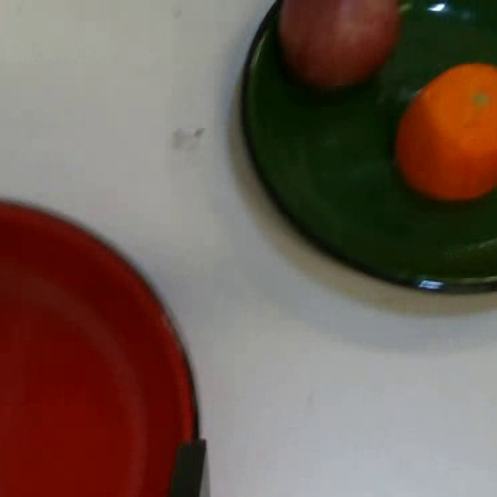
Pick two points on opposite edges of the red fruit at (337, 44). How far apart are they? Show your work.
Actual size ≈ 6.2 cm
Edges: (281, 44), (394, 44)
Size in the image = 394 - 281 = 113 px
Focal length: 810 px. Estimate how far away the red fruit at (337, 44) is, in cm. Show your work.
Distance = focal length × actual size / size in the image = 810 × 6.2 / 113 = 44.4 cm
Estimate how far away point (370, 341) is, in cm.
42.7
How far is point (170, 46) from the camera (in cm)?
49.2
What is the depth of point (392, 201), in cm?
45.3
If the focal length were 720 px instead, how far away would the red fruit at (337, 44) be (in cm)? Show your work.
Distance = focal length × actual size / size in the image = 720 × 6.2 / 113 = 39.5 cm
